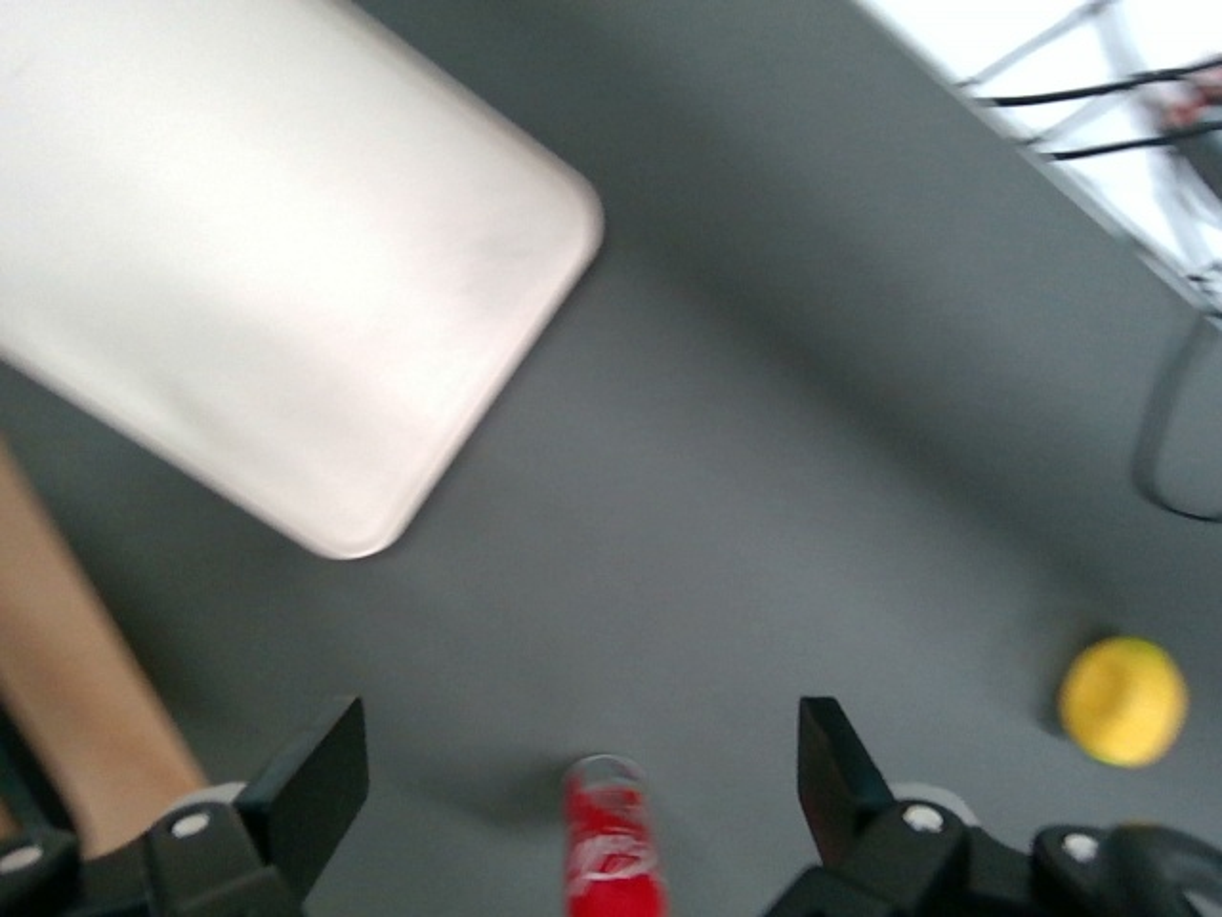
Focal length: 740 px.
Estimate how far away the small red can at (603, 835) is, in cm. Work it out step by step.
Real size ~ 5.1 cm
Edge pixels: (566, 835), (652, 835)
Apparent size = 652 - 566 = 86 px
Depth = focal length * real size / apparent size = 740 * 5.1 / 86 = 43.9 cm
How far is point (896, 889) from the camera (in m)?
0.08
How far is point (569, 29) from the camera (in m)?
0.43
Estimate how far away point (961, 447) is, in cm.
48.6
